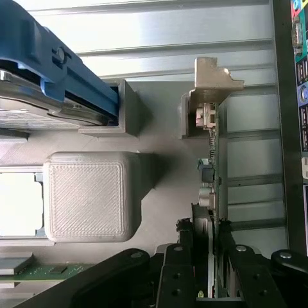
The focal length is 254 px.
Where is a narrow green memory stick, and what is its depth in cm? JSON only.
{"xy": [23, 272], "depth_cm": 19.9}
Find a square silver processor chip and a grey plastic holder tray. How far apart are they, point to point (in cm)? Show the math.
Square silver processor chip: pixel (13, 205), depth ≈ 20.1 cm
Grey plastic holder tray: pixel (158, 192), depth ≈ 21.9 cm
Difference across the image ≈ 11.5 cm
Depth difference = 21.9 - 20.1 = 1.8 cm
Total distance = √(difference across the image² + depth difference²) = √(11.5² + 1.8²) = 11.6 cm
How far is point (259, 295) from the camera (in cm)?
7.5
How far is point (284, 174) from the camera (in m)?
0.207
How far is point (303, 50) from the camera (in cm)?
18.6
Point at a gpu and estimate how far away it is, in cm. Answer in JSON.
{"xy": [208, 170], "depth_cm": 15.0}
